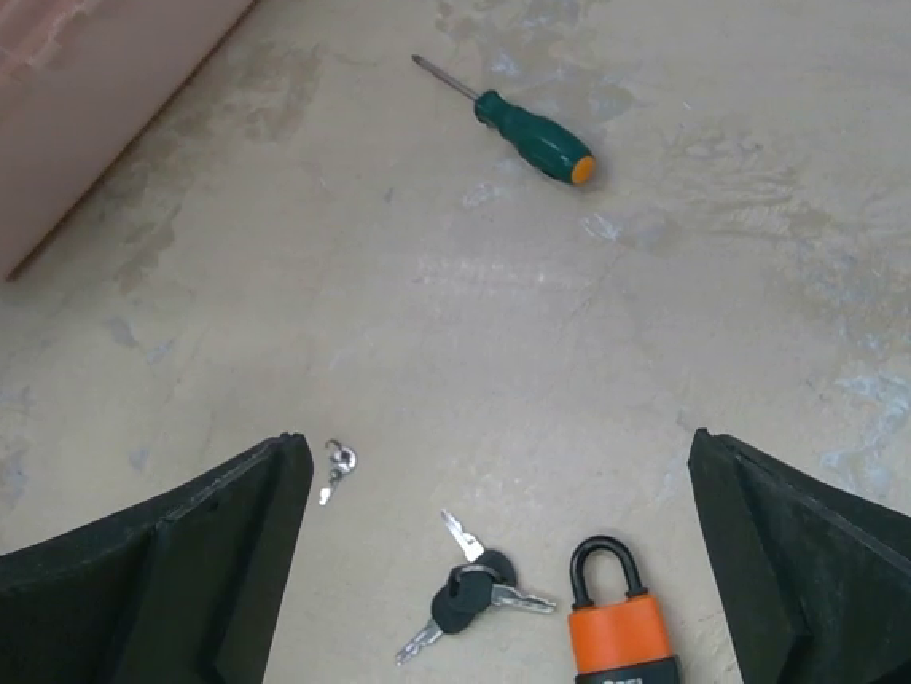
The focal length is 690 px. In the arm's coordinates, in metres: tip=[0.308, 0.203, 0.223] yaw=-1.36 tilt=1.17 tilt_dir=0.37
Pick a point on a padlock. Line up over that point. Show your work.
Padlock: at (621, 643)
Spot straight below the gripper: (653, 494)
Offset right in the image ≈ -0.015 m
Offset up in the image ≈ -0.064 m
Image right, in the arm's axes = (cos(yaw), sin(yaw)) = (cos(-1.36), sin(-1.36)) = (0.209, -0.978)
Image up, in the arm's axes = (-sin(yaw), cos(yaw)) = (0.978, 0.209)
Move = offset right · image right + offset up · image up = -0.015 · (0.209, -0.978) + (-0.064) · (0.978, 0.209) = (-0.066, 0.001) m
Target = tip + move = (0.308, 0.203) + (-0.066, 0.001) = (0.242, 0.204) m
Distance to move = √((-0.066)² + 0.001²) = 0.066 m
Lined up before moving (within 0.02 m)? 0.066 ≥ 0.02, so no
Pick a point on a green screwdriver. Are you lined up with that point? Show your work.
Green screwdriver: at (550, 149)
Spot straight below the gripper: (653, 494)
Offset right in the image ≈ -0.039 m
Offset up in the image ≈ 0.182 m
Image right, in the arm's axes = (cos(yaw), sin(yaw)) = (cos(-1.36), sin(-1.36)) = (0.209, -0.978)
Image up, in the arm's axes = (-sin(yaw), cos(yaw)) = (0.978, 0.209)
Move = offset right · image right + offset up · image up = -0.039 · (0.209, -0.978) + 0.182 · (0.978, 0.209) = (0.170, 0.076) m
Target = tip + move = (0.308, 0.203) + (0.170, 0.076) = (0.478, 0.279) m
Distance to move = √(0.170² + 0.076²) = 0.186 m
Lined up (within 0.02 m)? 0.186 ≥ 0.02, so no
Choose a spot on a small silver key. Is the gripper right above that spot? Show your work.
Small silver key: at (429, 635)
Spot straight below the gripper: (653, 494)
Offset right in the image ≈ -0.118 m
Offset up in the image ≈ -0.067 m
Image right, in the arm's axes = (cos(yaw), sin(yaw)) = (cos(-1.36), sin(-1.36)) = (0.209, -0.978)
Image up, in the arm's axes = (-sin(yaw), cos(yaw)) = (0.978, 0.209)
Move = offset right · image right + offset up · image up = -0.118 · (0.209, -0.978) + (-0.067) · (0.978, 0.209) = (-0.090, 0.101) m
Target = tip + move = (0.308, 0.203) + (-0.090, 0.101) = (0.218, 0.304) m
Distance to move = √((-0.090)² + 0.101²) = 0.135 m
Lined up (within 0.02 m)? 0.135 ≥ 0.02, so no
